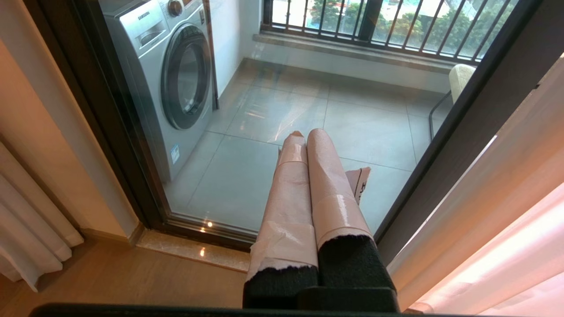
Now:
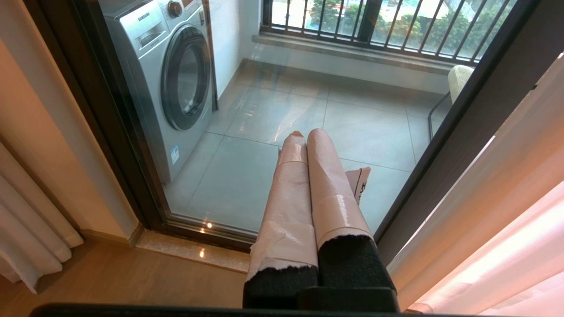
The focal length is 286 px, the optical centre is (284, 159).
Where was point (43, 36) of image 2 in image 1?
[43, 35]
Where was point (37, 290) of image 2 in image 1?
[38, 288]
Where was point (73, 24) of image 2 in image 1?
[72, 23]
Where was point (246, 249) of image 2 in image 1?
[246, 248]
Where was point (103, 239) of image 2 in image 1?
[103, 238]
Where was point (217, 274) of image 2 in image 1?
[217, 273]
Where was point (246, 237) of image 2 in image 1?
[247, 237]
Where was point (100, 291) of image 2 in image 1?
[100, 290]
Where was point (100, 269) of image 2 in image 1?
[101, 268]
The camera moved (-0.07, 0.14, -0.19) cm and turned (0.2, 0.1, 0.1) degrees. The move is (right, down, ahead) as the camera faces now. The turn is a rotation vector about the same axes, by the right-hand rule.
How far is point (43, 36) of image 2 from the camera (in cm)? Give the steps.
Match in image 1: (43, 35)
Lens distortion: small
Corrected for the turn = (43, 35) rotated by (-0.2, -0.1, -0.1) degrees = (42, 36)
Disparity in x = 42 − 43 = -1 px, too small to triangulate
Depth ≈ 63.5 cm
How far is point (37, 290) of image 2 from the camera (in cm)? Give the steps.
Match in image 1: (38, 288)
Lens distortion: small
Corrected for the turn = (38, 288) rotated by (-0.2, -0.1, -0.1) degrees = (37, 290)
Disparity in x = 37 − 37 = 0 px, too small to triangulate
Depth ≈ 109.5 cm
